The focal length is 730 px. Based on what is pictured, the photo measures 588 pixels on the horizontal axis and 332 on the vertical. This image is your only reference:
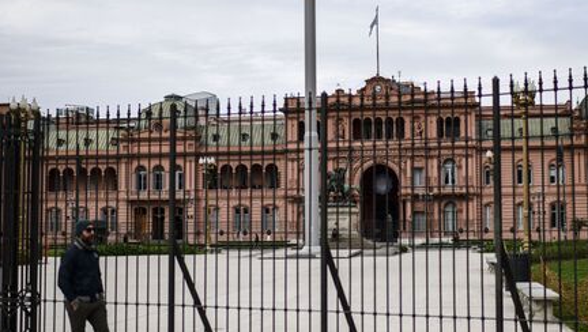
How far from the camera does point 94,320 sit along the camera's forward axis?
7704 mm

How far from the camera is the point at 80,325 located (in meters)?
7.73

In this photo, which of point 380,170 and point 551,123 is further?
point 380,170

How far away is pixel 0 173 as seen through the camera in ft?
30.4

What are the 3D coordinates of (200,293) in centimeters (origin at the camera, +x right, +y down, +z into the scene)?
(-230, 315, 1809)

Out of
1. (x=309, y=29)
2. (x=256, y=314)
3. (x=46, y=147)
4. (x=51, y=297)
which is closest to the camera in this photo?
(x=46, y=147)

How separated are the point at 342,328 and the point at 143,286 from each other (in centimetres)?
823

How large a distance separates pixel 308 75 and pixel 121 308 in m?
14.3

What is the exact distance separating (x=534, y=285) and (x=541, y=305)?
217 cm

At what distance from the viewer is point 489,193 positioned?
55782 millimetres

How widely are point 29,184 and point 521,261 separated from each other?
11223 millimetres

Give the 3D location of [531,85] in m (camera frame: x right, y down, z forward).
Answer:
(7.04, -2.40, 21.21)

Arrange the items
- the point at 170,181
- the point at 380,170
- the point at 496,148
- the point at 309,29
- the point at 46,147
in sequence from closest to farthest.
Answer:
the point at 496,148, the point at 170,181, the point at 46,147, the point at 309,29, the point at 380,170

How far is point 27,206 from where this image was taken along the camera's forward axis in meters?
9.68

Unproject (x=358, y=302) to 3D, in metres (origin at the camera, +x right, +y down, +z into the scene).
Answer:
(1.39, 2.94, 15.53)

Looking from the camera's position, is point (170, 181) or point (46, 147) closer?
point (170, 181)

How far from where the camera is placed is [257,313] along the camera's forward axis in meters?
13.8

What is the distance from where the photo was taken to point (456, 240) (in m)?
8.61

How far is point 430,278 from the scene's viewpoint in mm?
20916

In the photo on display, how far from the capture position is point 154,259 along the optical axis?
3329 cm

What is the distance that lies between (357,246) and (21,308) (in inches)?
991

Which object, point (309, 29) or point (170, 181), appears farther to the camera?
point (309, 29)

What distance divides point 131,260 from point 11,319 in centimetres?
2668
